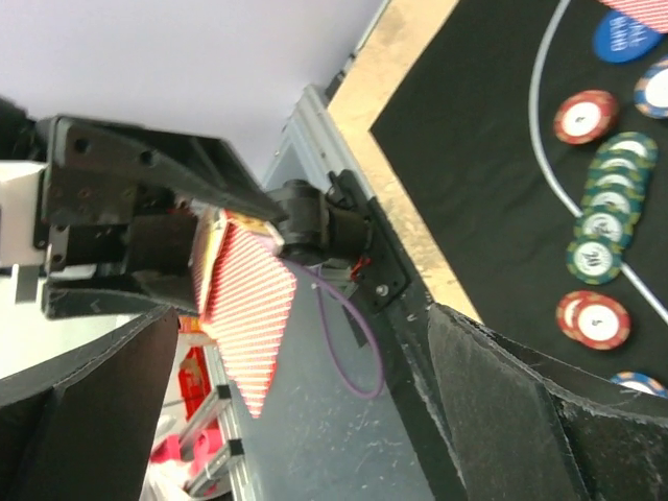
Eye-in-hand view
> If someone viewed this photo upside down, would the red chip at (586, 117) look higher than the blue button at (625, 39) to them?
Yes
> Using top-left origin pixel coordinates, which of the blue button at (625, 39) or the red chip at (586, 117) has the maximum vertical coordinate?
The red chip
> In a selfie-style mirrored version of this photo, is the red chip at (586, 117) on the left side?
Yes
